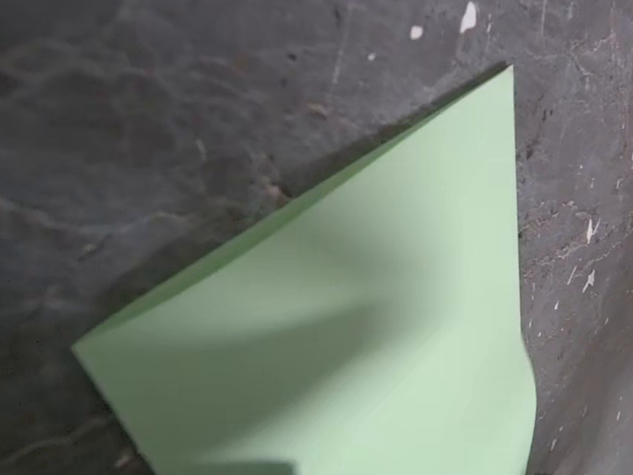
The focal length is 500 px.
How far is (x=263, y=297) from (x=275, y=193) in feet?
0.051

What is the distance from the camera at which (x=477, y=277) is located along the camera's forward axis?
0.405ft

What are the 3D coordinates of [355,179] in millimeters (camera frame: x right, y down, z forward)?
(8, -10, 88)

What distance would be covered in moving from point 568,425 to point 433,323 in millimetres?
147

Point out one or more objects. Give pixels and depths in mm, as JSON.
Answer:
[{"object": "paper", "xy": [358, 345], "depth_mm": 100}]

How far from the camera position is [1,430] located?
6.4 cm

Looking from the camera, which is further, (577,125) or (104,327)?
(577,125)

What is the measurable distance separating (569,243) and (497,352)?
0.160 ft

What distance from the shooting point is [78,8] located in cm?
5.7

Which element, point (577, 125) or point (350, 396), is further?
point (577, 125)

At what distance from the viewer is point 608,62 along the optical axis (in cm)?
14.5

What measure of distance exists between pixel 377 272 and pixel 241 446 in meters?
0.037

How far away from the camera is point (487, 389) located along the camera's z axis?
0.475 feet

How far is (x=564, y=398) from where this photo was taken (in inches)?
7.86

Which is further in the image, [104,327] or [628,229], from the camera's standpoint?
[628,229]

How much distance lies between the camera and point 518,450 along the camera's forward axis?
0.175 metres

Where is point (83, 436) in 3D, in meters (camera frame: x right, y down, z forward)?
(-0.028, 0.023, 0.070)

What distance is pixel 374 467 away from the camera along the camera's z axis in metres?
0.115
